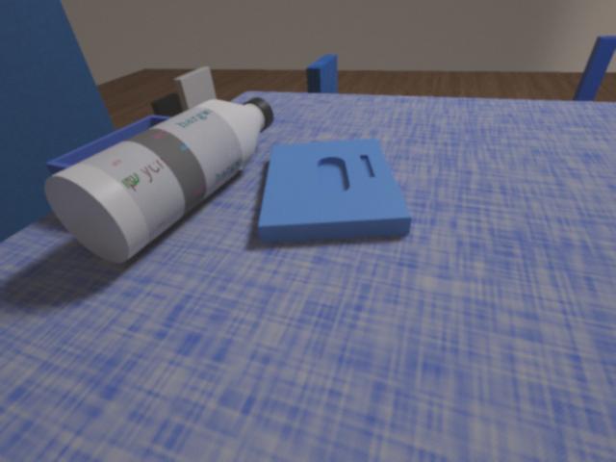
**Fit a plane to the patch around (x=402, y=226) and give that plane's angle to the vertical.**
0 deg.

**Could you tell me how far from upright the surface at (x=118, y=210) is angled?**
23 deg.

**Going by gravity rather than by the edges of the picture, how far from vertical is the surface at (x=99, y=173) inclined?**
66 deg.

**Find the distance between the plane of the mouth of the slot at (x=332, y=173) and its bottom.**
0.6 centimeters.

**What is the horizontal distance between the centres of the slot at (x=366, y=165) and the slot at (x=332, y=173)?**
2.9 centimeters.

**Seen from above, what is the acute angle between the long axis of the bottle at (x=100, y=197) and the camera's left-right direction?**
65 deg.

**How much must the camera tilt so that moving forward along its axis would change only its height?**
53 deg.

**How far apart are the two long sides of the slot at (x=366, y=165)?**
0.7 centimeters.

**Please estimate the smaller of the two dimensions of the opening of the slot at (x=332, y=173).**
2.2 centimeters.

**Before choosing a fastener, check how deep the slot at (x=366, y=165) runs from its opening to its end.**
0.4 centimeters.

